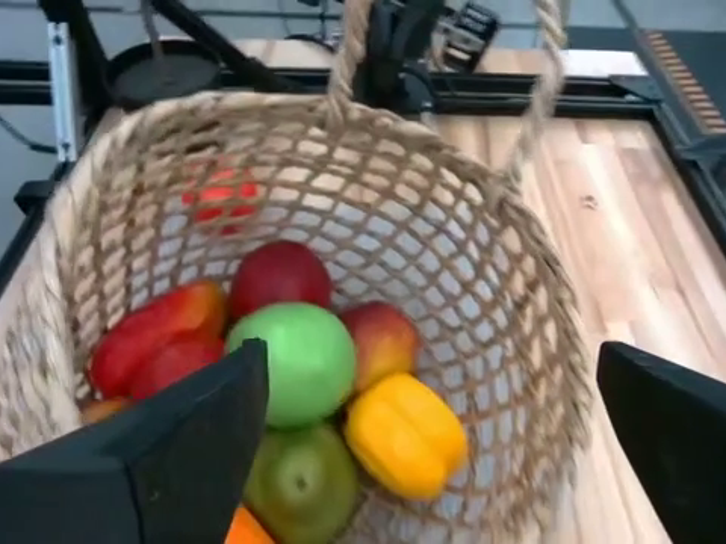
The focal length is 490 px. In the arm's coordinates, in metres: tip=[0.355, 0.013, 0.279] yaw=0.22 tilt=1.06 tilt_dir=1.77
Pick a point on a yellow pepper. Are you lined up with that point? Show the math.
Yellow pepper: at (403, 435)
Spot straight below the gripper: below the image
Gap right in the image ≈ 0.001 m
Gap up in the image ≈ 0.064 m
Image right, in the arm's axes = (cos(yaw), sin(yaw)) = (cos(0.22), sin(0.22)) = (0.976, 0.218)
Image up, in the arm's axes = (-sin(yaw), cos(yaw)) = (-0.218, 0.976)
Move = gap right * image right + gap up * image up = 0.001 * (0.976, 0.218) + 0.064 * (-0.218, 0.976) = (-0.013, 0.063) m
Target = tip + move = (0.355, 0.013) + (-0.013, 0.063) = (0.342, 0.076) m
Length of the move = sqrt((-0.013)^2 + 0.063^2) = 0.064 m
Lined up (within 0.02 m)? 0.064 >= 0.02, so no
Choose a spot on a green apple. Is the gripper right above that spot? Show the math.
Green apple: at (300, 360)
Spot straight below the gripper: below the image
Gap right in the image ≈ -0.061 m
Gap up in the image ≈ 0.092 m
Image right, in the arm's axes = (cos(yaw), sin(yaw)) = (cos(0.22), sin(0.22)) = (0.976, 0.218)
Image up, in the arm's axes = (-sin(yaw), cos(yaw)) = (-0.218, 0.976)
Move = gap right * image right + gap up * image up = -0.061 * (0.976, 0.218) + 0.092 * (-0.218, 0.976) = (-0.080, 0.076) m
Target = tip + move = (0.355, 0.013) + (-0.080, 0.076) = (0.275, 0.089) m
Length of the move = sqrt((-0.080)^2 + 0.076^2) = 0.110 m
Lined up (within 0.02 m)? 0.110 >= 0.02, so no
